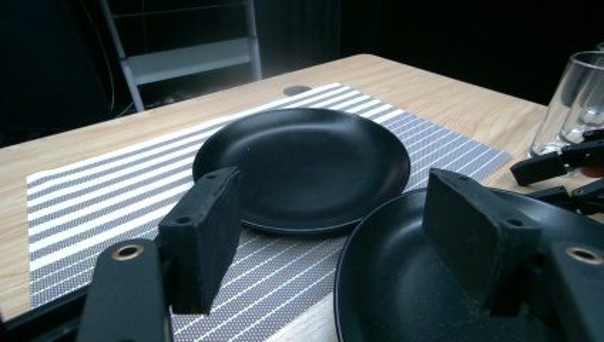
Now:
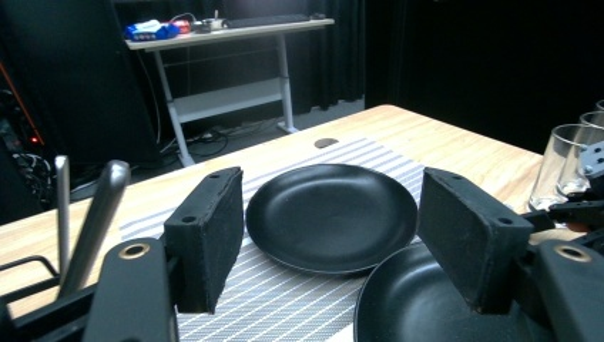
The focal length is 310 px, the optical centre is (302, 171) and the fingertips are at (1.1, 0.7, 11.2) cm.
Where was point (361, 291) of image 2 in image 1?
[342, 252]
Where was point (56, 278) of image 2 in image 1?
out of view
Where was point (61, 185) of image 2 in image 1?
out of view
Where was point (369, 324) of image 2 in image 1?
[354, 294]
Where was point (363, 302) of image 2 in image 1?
[346, 267]
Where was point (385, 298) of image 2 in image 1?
[374, 261]
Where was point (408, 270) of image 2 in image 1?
[401, 224]
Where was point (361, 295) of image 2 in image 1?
[342, 258]
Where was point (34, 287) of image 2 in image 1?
out of view
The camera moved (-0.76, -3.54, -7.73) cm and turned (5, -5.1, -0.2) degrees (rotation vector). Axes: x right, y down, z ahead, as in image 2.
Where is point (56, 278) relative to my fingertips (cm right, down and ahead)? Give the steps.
Same point in image 1: out of view, so can't triangulate
Estimated depth ≈ 16.8 cm
Right of the camera ≈ -13.5 cm
Down from the camera ≈ 5.9 cm
Offset = (right, down, depth) - fingertips = (-13.5, 5.9, 16.8) - (1.1, 0.7, 11.2) = (-14.6, 5.2, 5.6) cm
Would the fingertips close on that exact spot? no
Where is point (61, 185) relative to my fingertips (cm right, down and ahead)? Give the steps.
Same point in image 1: out of view, so can't triangulate
Estimated depth ≈ 16.1 cm
Right of the camera = (x - centre x) * depth / focal length = (61 - 302) * 16.1 / 310 = -12.5 cm
Down from the camera = (y - centre y) * depth / focal length = (185 - 171) * 16.1 / 310 = 0.7 cm
Offset = (right, down, depth) - fingertips = (-12.5, 0.7, 16.1) - (1.1, 0.7, 11.2) = (-13.6, 0.0, 4.9) cm
Would the fingertips close on that exact spot? no
